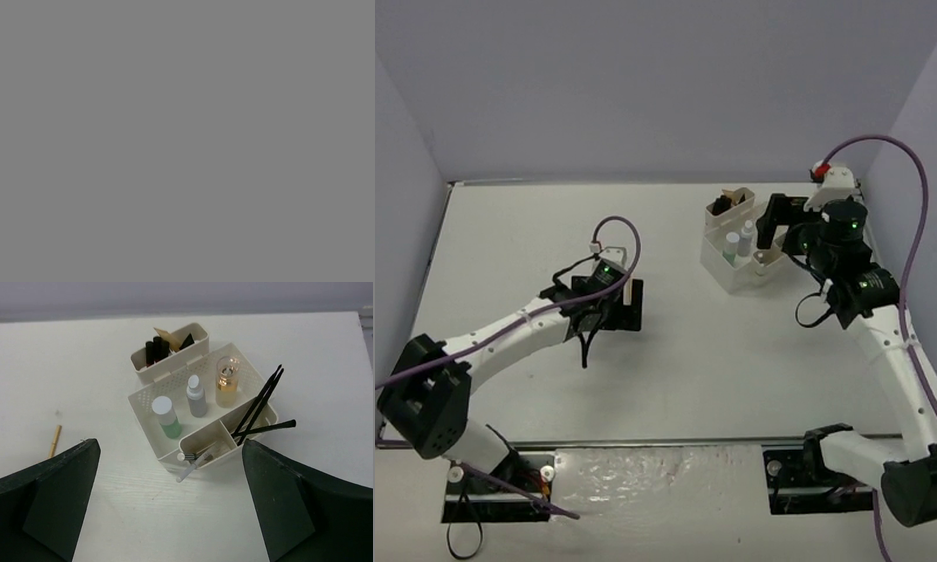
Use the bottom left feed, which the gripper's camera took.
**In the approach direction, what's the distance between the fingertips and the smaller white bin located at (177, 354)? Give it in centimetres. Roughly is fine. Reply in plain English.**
Counting only the direction the gripper points, the smaller white bin located at (177, 354) is ahead of the jaw tips by 23 cm.

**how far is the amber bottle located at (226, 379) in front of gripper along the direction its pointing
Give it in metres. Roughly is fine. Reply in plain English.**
The approach-axis offset between the TCP and the amber bottle located at (226, 379) is 0.21 m.

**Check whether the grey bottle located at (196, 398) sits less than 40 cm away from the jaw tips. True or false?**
true

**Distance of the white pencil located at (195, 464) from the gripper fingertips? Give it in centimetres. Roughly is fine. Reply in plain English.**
The straight-line distance between the gripper tips and the white pencil located at (195, 464) is 17 cm.

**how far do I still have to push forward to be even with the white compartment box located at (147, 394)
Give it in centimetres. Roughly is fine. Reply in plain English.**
Along the tool axis, the white compartment box located at (147, 394) sits beyond the tool tip by 21 cm.

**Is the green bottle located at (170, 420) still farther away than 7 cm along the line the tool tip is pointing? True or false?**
true

